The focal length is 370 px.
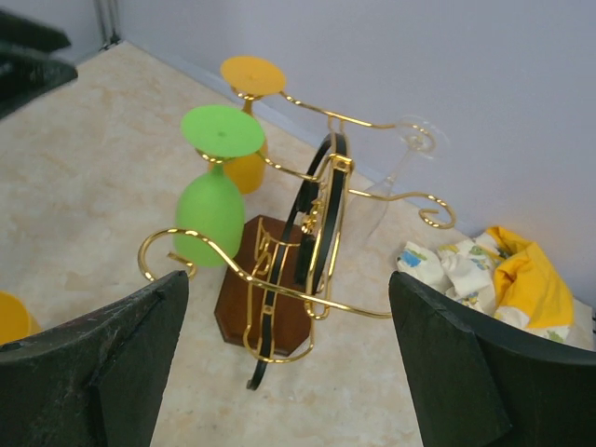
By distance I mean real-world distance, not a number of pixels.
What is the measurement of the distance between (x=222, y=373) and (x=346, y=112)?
50.4cm

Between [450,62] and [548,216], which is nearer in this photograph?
[450,62]

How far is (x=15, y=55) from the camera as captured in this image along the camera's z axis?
23.0 cm

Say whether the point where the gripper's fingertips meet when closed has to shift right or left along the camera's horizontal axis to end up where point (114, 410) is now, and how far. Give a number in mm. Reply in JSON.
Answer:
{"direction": "left", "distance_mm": 41}

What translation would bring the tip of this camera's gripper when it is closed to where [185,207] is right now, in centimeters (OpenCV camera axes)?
(-11.6, -4.1, 23.9)

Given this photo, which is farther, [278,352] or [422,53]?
[422,53]

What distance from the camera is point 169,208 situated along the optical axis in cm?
58.6

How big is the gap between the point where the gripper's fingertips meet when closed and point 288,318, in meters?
0.390

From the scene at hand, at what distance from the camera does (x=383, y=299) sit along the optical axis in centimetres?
59.5

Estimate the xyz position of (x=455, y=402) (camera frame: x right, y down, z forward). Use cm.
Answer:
(3.9, 4.4, 8.9)

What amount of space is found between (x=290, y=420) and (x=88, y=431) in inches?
17.25

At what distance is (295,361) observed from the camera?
505 mm

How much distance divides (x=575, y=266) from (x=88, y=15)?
1.090 metres

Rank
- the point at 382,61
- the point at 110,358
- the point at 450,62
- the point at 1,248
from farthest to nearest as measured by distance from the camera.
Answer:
the point at 382,61
the point at 450,62
the point at 1,248
the point at 110,358

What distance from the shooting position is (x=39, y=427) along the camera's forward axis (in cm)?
6.3

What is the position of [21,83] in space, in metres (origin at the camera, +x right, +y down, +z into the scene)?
(-0.184, -0.096, 0.241)

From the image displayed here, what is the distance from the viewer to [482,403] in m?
0.077

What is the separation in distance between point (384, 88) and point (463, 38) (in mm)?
144

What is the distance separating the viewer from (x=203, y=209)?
0.379m

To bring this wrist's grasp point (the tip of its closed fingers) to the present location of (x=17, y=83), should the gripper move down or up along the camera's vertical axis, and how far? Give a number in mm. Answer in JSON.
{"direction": "up", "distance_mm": 115}

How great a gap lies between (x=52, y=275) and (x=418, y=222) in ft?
2.007

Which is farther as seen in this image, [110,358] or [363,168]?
[363,168]

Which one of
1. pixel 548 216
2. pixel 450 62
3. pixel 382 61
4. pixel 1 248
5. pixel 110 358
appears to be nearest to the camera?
pixel 110 358

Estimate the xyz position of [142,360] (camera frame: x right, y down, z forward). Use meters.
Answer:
(-0.044, 0.038, 0.103)

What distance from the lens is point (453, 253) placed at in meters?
0.632

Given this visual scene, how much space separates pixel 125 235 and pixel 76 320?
0.492 meters

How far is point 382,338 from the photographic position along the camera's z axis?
557mm
